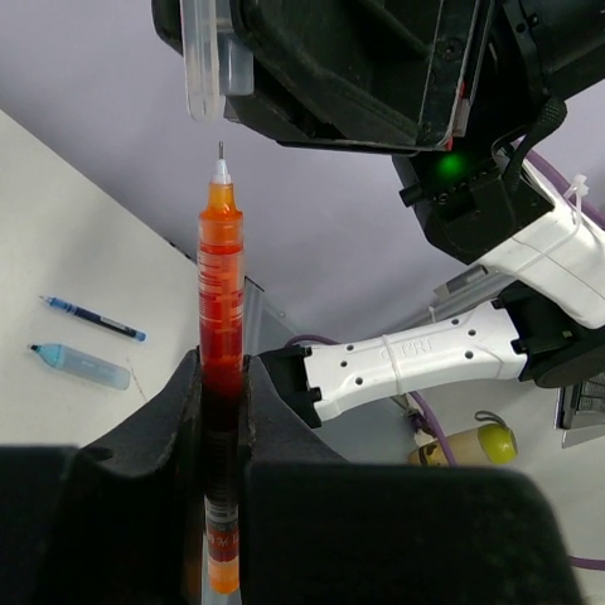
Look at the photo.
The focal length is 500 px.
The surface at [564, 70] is 435 mm above the tabletop.
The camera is 402 mm above the tabletop.
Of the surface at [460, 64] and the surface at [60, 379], the surface at [60, 379] is lower.
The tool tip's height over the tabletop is 310 mm.
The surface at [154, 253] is 0 mm above the tabletop.
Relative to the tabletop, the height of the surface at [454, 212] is 365 mm.
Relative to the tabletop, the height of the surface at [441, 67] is 399 mm.
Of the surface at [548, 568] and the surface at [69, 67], the surface at [69, 67] is lower.
